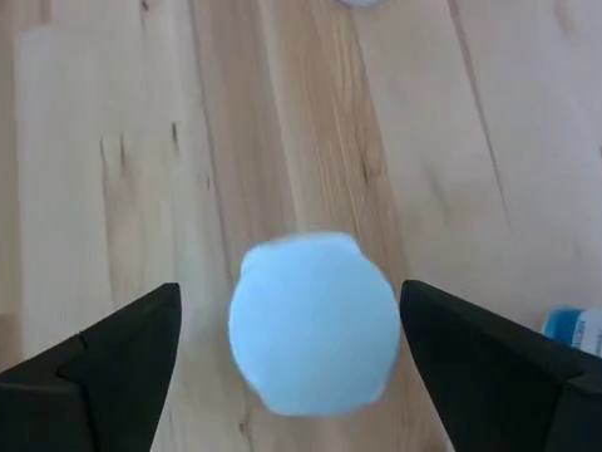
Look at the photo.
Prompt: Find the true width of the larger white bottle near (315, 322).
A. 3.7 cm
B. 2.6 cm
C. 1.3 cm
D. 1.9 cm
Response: A. 3.7 cm

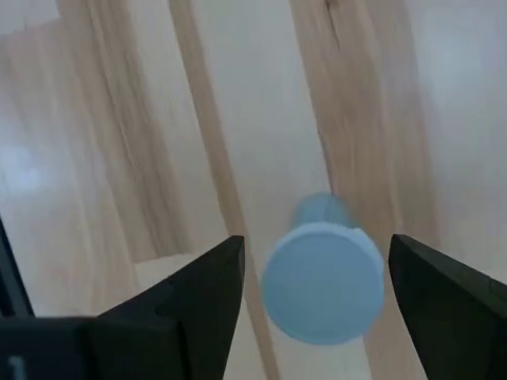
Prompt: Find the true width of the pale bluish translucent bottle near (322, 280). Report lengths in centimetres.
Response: 2.5 cm

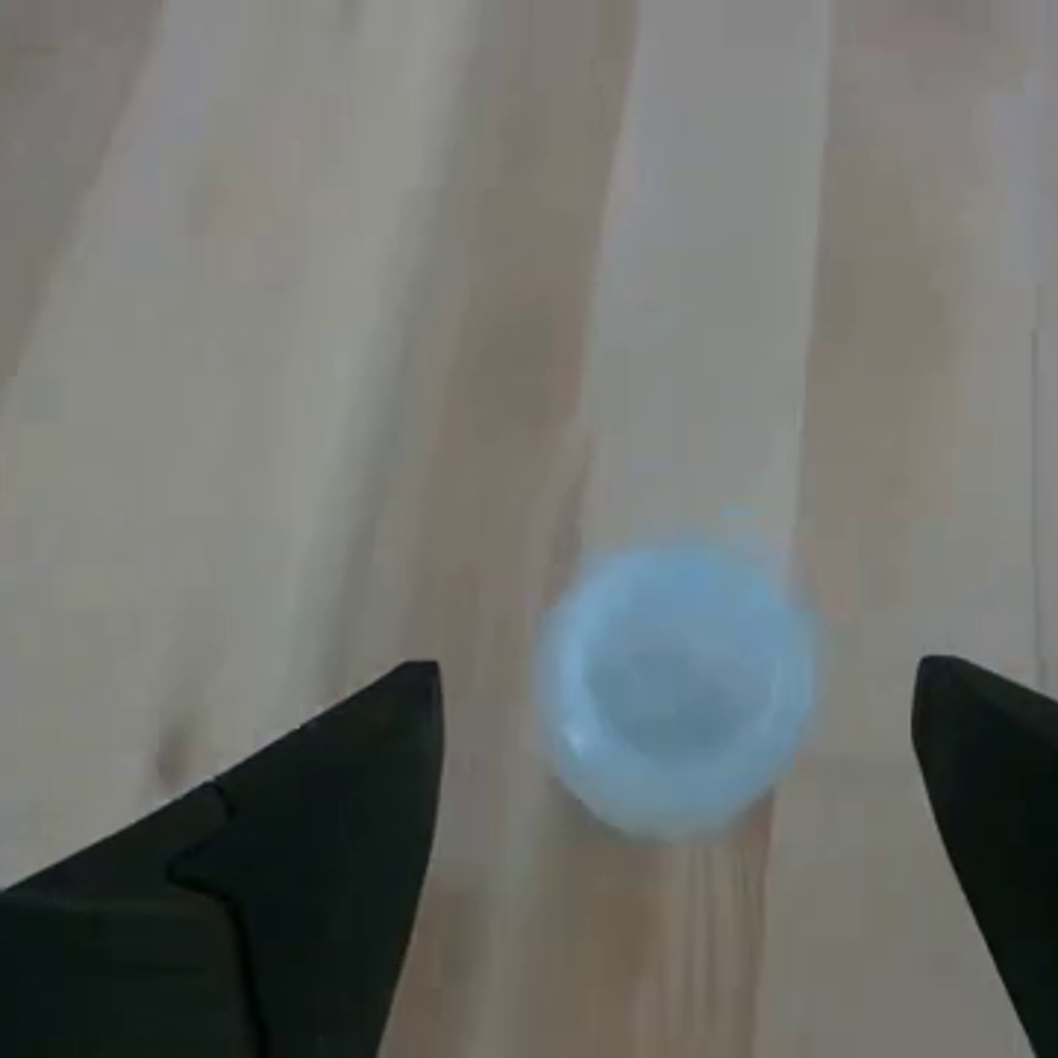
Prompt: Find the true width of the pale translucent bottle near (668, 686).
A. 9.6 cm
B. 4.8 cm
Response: B. 4.8 cm

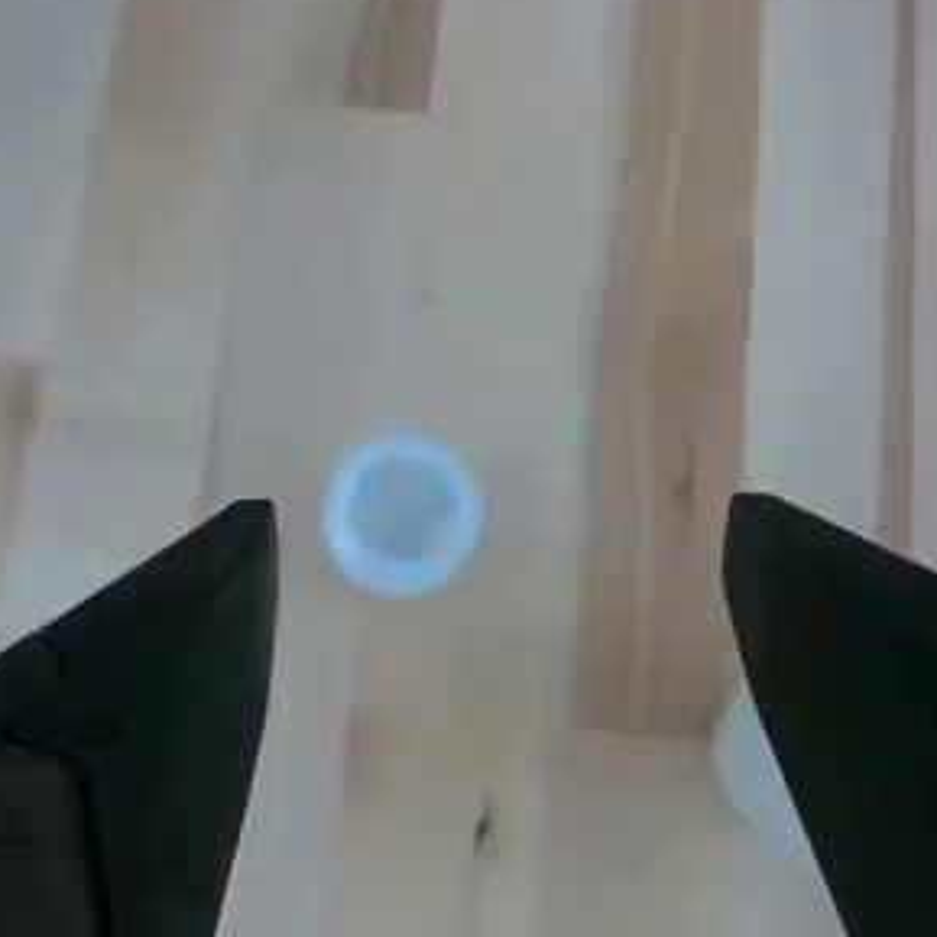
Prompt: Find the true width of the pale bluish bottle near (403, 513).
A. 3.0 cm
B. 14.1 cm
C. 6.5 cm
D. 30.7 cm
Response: A. 3.0 cm

